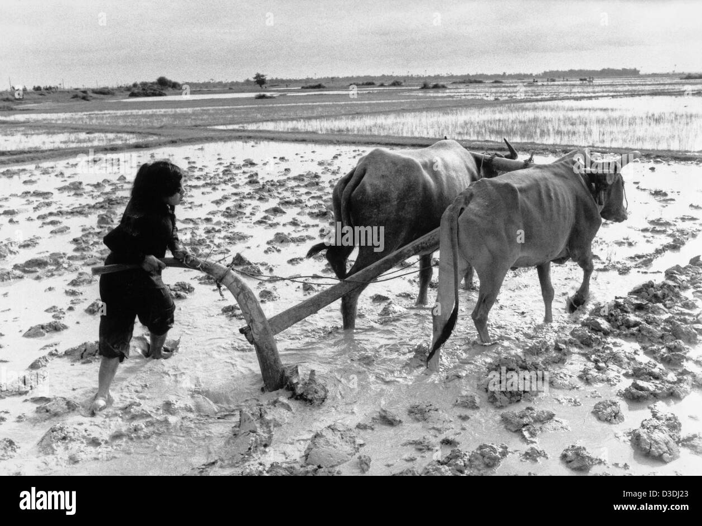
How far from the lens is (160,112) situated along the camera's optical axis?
25.7 m

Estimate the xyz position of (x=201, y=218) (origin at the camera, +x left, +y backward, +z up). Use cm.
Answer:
(190, -774, 57)

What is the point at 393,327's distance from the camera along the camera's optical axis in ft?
15.7

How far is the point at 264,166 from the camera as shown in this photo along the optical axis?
11884 millimetres

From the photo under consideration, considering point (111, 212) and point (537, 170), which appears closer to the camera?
point (537, 170)

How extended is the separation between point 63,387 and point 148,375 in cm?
51

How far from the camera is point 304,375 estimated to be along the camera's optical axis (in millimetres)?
4013

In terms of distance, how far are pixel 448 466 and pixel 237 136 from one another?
1445cm

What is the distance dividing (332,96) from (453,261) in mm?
33209

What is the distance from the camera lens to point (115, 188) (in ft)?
33.3

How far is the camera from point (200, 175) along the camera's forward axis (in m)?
10.8

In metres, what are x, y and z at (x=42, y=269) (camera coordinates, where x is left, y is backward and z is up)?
(3.06, -6.04, -0.06)

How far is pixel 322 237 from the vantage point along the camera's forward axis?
7021 millimetres

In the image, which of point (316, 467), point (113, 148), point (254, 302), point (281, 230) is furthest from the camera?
point (113, 148)

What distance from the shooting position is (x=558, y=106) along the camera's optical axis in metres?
23.5

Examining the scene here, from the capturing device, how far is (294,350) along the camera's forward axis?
14.6ft

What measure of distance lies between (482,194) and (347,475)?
2.02 meters

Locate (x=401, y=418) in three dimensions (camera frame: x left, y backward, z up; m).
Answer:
(-0.30, -3.56, -0.91)

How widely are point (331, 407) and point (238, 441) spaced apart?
654 millimetres

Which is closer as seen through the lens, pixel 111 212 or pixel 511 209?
pixel 511 209

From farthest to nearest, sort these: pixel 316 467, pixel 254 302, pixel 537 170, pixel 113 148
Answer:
pixel 113 148 > pixel 537 170 > pixel 254 302 > pixel 316 467

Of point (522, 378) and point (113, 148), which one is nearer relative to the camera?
point (522, 378)

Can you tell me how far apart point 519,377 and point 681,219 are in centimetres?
477
